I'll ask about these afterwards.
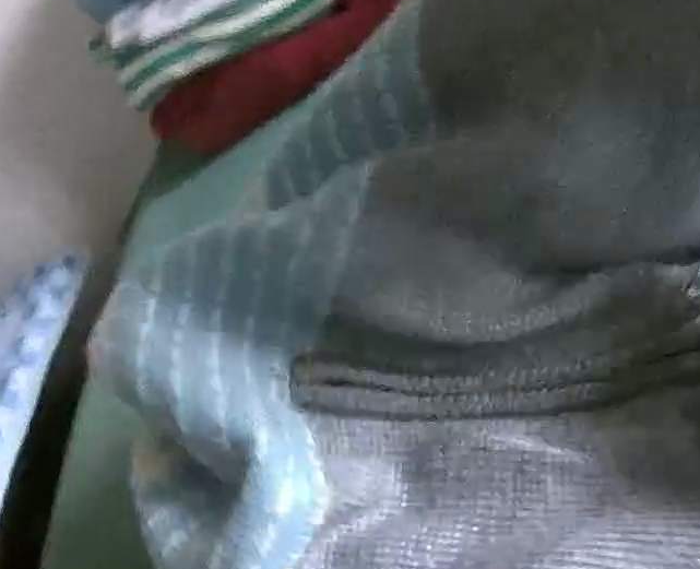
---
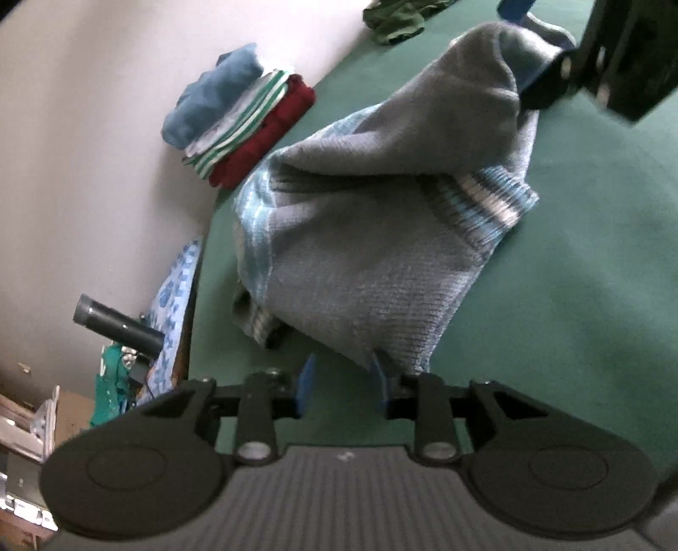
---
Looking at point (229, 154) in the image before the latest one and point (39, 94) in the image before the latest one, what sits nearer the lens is point (229, 154) in the image before the latest one.
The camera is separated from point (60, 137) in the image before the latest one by 765 mm.
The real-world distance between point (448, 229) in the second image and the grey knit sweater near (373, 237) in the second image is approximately 49 mm.
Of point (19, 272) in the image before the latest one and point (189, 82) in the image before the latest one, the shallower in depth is point (189, 82) in the image before the latest one.
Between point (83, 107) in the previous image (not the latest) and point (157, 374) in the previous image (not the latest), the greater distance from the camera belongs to point (83, 107) in the previous image (not the latest).
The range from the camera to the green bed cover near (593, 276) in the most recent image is 110 mm.
